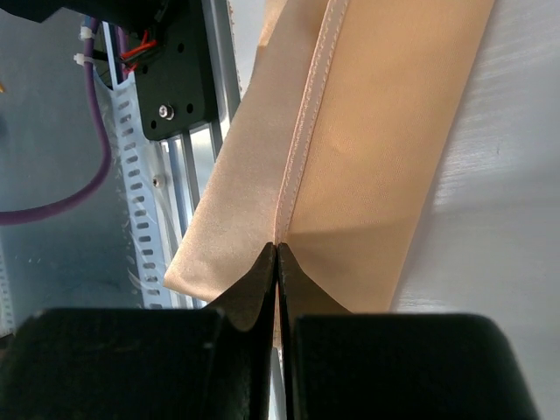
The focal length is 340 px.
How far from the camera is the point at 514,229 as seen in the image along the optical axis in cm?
13.5

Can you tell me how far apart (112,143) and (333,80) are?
21.9cm

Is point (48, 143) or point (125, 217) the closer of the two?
point (125, 217)

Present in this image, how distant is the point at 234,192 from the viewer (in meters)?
0.160

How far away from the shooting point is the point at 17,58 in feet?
1.268

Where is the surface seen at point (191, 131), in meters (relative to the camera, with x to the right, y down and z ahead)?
(-0.062, -0.054, 0.235)

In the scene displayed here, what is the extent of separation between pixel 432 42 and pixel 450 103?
2.6 cm

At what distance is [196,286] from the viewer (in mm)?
162

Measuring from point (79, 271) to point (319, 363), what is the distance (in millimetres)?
386

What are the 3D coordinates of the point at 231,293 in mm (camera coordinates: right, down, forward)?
(-13, 22, 90)

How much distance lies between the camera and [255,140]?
0.526 ft

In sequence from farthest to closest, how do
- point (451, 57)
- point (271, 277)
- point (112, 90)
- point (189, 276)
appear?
point (112, 90) > point (189, 276) > point (451, 57) > point (271, 277)

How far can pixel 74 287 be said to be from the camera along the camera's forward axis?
35.7 centimetres

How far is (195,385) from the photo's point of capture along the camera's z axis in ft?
0.097

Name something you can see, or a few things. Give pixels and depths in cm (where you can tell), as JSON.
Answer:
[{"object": "purple cable", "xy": [52, 206]}, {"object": "perforated cable duct", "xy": [132, 175]}, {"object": "napkin", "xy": [385, 131], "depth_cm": 14.9}]

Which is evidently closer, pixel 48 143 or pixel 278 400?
pixel 278 400

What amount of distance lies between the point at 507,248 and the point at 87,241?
343 millimetres

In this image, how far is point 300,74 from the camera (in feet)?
0.508
